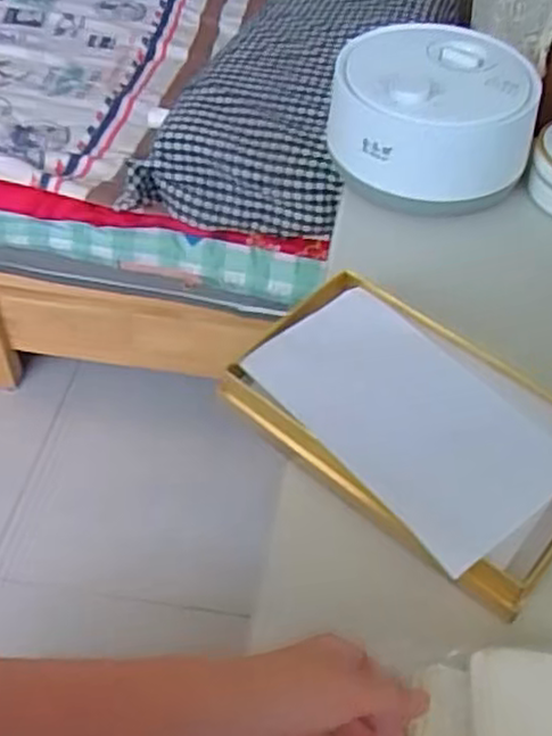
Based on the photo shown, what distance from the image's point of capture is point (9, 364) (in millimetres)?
1659

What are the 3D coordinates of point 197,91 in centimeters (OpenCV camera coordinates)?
(-11.5, -40.5, 115.6)

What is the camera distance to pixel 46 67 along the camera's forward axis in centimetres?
144.1

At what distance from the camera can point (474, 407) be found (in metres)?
0.610

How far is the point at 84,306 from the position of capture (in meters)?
1.461

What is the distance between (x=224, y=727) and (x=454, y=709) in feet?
0.560

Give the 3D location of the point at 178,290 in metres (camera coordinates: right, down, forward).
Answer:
(-0.151, -0.121, 1.248)

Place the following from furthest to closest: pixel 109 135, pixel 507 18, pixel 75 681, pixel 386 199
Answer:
pixel 109 135
pixel 507 18
pixel 386 199
pixel 75 681

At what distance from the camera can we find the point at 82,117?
1338 mm

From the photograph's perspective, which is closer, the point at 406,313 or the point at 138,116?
the point at 406,313

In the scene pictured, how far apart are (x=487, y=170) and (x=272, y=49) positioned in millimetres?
585

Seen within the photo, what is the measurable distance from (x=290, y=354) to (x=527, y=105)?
34.6cm

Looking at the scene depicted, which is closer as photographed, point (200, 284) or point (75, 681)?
point (75, 681)

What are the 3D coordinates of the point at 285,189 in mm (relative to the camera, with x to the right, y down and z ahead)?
(13, -245, 1083)

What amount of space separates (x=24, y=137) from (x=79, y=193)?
0.694 ft

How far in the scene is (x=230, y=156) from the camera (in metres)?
1.098

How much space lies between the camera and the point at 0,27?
1.549 metres

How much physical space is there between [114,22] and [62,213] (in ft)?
2.020

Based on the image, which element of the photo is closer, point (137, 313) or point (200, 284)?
point (200, 284)

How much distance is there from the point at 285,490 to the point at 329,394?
1.107 metres

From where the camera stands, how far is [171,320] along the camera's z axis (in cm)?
144.5

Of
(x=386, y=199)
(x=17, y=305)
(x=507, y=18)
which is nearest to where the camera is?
(x=386, y=199)

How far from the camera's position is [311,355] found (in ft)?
2.172
